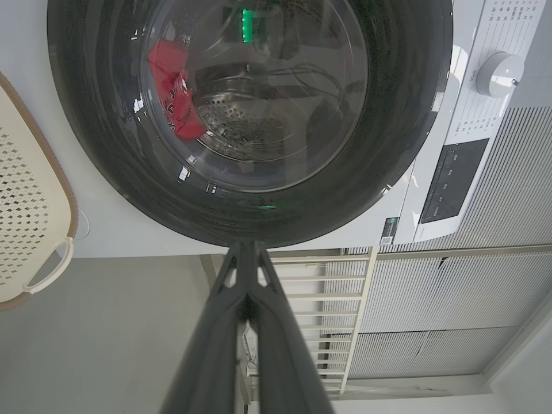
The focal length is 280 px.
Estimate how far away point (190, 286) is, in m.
1.52
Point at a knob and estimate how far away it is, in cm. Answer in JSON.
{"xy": [499, 73], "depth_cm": 35.7}
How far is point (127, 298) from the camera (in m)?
0.91
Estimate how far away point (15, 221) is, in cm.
48.0
